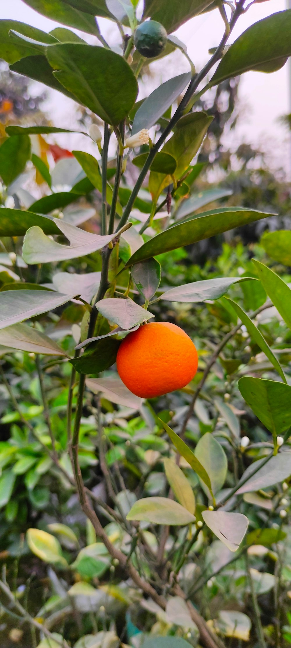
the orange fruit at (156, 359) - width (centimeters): 3.8
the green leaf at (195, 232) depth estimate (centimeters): 18.0
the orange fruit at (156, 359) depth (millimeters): 188
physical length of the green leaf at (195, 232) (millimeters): 66
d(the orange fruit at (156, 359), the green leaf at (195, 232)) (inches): 2.3
